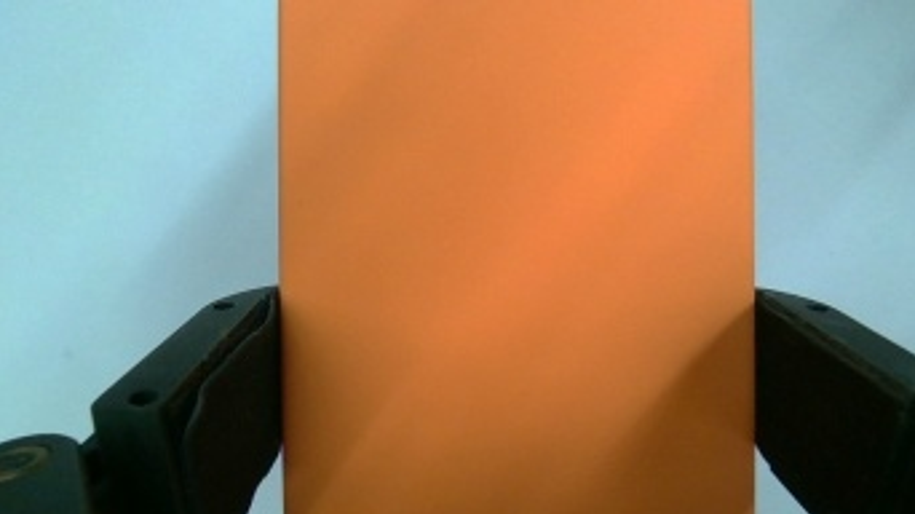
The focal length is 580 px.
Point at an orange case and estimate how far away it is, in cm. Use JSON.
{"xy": [517, 135], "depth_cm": 8.4}
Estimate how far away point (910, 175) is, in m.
0.21
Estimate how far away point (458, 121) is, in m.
0.08
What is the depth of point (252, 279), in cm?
20.1
